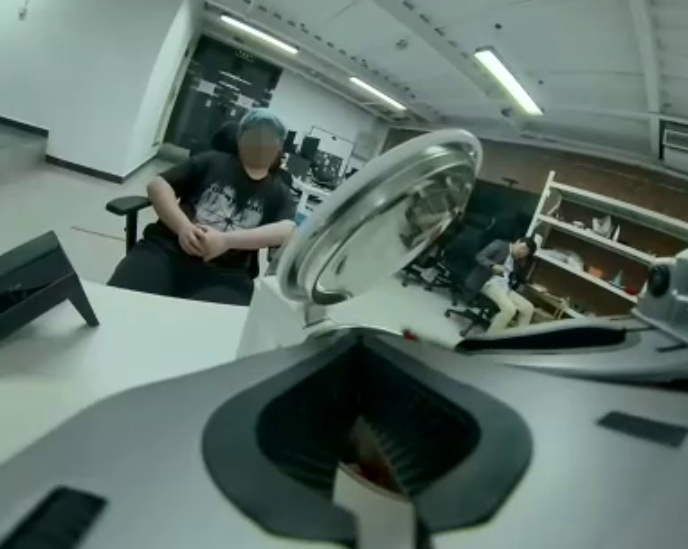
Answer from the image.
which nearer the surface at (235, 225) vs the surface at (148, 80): surface at (235, 225)
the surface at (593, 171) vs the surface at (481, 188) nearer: surface at (593, 171)
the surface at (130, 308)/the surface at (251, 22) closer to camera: surface at (130, 308)
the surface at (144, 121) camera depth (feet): 8.9
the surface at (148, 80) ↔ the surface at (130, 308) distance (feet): 11.1
